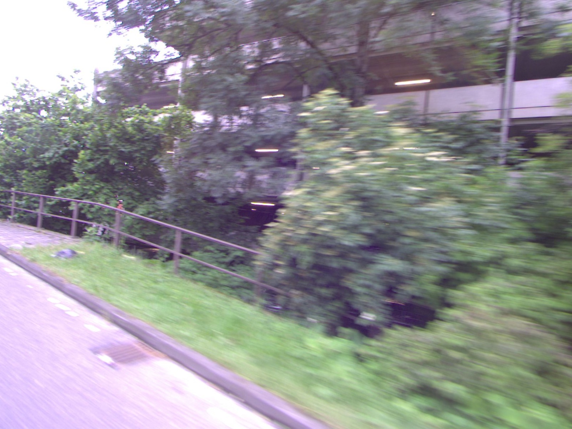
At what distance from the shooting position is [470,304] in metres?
3.70

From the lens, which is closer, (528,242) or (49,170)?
(528,242)

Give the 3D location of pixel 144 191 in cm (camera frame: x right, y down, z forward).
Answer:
(-520, -80, 1322)

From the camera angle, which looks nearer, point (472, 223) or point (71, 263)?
point (472, 223)

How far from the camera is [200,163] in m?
8.67

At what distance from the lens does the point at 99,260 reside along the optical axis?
7.39 m

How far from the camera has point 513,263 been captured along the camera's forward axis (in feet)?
13.4

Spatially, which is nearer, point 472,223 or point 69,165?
point 472,223

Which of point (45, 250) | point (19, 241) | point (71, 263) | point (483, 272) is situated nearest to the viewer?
point (483, 272)

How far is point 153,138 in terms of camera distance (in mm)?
11916

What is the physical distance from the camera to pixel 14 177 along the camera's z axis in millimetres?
13020

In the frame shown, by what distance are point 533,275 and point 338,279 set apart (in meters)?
2.47

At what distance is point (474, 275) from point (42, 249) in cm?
851

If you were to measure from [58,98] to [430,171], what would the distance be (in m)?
13.8

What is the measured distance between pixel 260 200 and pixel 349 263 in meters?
3.81

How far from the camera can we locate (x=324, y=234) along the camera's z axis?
479 centimetres

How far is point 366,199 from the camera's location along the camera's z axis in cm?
512

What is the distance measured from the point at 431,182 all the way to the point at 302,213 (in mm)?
1888

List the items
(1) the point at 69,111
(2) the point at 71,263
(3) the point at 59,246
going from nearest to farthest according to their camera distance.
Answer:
(2) the point at 71,263 < (3) the point at 59,246 < (1) the point at 69,111

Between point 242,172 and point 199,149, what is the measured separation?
150 centimetres

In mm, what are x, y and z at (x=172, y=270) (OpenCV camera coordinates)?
(-2361, 1131, 7425)

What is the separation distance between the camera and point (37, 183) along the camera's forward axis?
12.0m

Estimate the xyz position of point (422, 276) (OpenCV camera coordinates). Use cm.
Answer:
(177, 78, 449)
